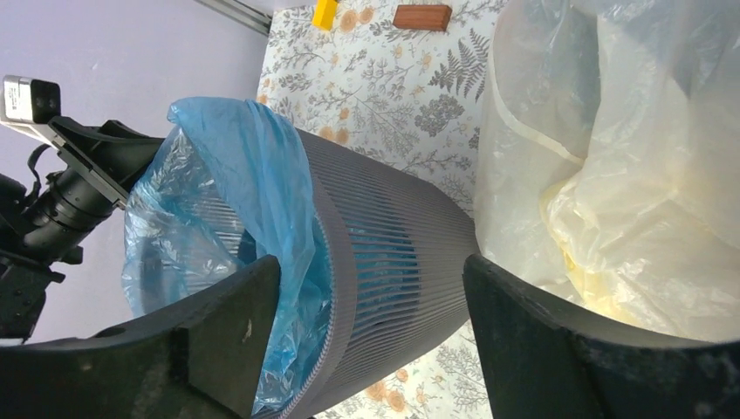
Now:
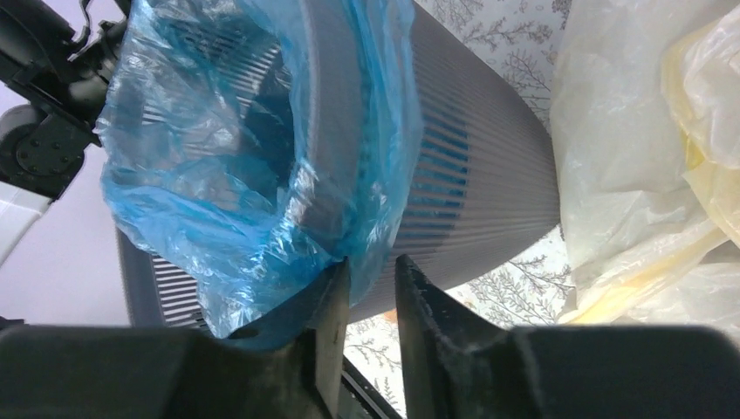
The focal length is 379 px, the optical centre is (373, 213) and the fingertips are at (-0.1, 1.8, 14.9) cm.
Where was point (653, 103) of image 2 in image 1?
[541, 224]
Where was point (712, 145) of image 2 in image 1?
[576, 258]
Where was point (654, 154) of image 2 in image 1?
[549, 258]
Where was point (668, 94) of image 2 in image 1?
[545, 223]
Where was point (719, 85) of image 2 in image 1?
[570, 223]
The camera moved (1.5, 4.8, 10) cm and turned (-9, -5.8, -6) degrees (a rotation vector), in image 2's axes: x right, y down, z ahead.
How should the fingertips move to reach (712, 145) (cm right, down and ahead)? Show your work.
Same point in image 1: (576, 258)
Lens distortion: small
Without the rotation = (576, 258) rotated by (9, 5.8, 6) degrees = (623, 223)
Shift in x = 623 - 712 = -89 px
Pixels from centre = 623 - 373 = 250 px
Depth = (focal length × move right - pixels from centre × move ahead) / shift = (379 × 1.5 - 250 × 10) / (-89) = (568.5 - 2500) / (-89) = -1931.5 / (-89) = 21.7 cm
Right of the camera ≈ 19.7 cm
Down from the camera ≈ -4.0 cm
Offset = (right, down, depth) - fingertips = (19.7, -4.0, 21.7) - (-0.1, 1.8, 14.9) = (19.8, -5.8, 6.8) cm
Is that point where the fingertips would close? no
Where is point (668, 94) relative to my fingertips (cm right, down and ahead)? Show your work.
Same point in image 1: (545, 223)
Lens distortion: small
Without the rotation = (545, 223) rotated by (9, 5.8, 6) degrees = (596, 183)
Shift in y = 183 - 94 = 89 px
Pixels from centre = 183 - 213 = -30 px
Depth = (focal length × move down - pixels from centre × move ahead) / shift = (379 × 4.8 - (-30) × 10) / 89 = (1819.2 - (-300)) / 89 = 2119.2 / 89 = 23.8 cm
Right of the camera ≈ 18.8 cm
Down from the camera ≈ -7.6 cm
Offset = (right, down, depth) - fingertips = (18.8, -7.6, 23.8) - (-0.1, 1.8, 14.9) = (18.9, -9.4, 8.9) cm
Is that point where the fingertips would close? no
